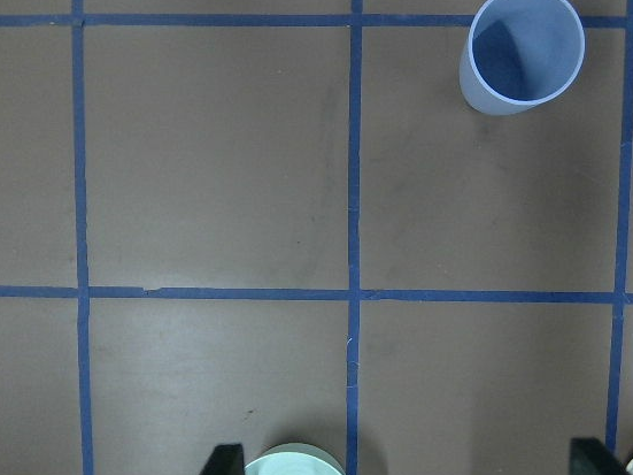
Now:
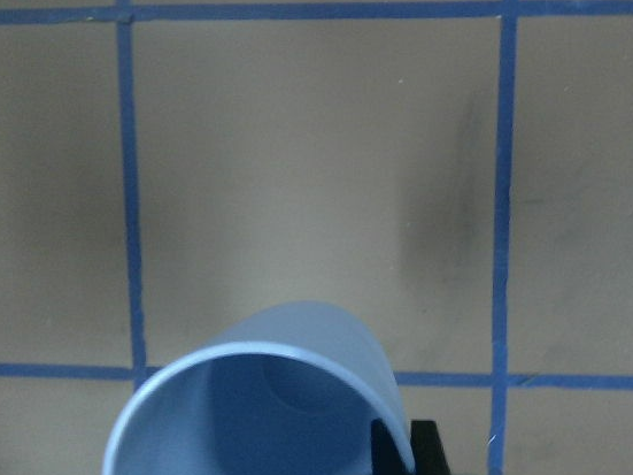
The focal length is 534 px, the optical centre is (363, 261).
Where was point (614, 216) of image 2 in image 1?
[434, 171]
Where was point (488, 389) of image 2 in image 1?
[346, 301]
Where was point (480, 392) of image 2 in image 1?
[340, 304]
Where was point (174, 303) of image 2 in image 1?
[110, 235]
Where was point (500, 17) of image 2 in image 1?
[349, 26]
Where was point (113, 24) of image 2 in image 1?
[69, 27]
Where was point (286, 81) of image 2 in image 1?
[195, 70]
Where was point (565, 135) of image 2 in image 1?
[397, 112]
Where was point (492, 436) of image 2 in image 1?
[349, 338]
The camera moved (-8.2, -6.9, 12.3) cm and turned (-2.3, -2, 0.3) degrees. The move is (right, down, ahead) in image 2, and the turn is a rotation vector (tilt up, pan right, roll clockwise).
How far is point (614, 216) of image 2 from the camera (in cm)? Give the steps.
Same point in image 1: (434, 171)
Lens distortion: small
Without the rotation = (434, 171) rotated by (2.3, 2, -0.3) degrees = (453, 148)
Disparity in x = 453 - 614 = -161 px
Pixels from centre = 453 - 363 = 90 px
Depth = (focal length * move right - pixels from centre * move ahead) / disparity = (534 * (-8.2) - 90 * 12.3) / (-161) = (-4378.8 - 1107) / (-161) = -5485.8 / (-161) = 34.1 cm
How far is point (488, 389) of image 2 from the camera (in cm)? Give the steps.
Same point in image 1: (346, 301)
Lens distortion: small
Without the rotation = (346, 301) rotated by (2.3, 2, -0.3) degrees = (365, 280)
Disparity in x = 365 - 488 = -123 px
Pixels from centre = 365 - 363 = 2 px
Depth = (focal length * move right - pixels from centre * move ahead) / disparity = (534 * (-8.2) - 2 * 12.3) / (-123) = (-4378.8 - 24.6) / (-123) = -4403.4 / (-123) = 35.8 cm
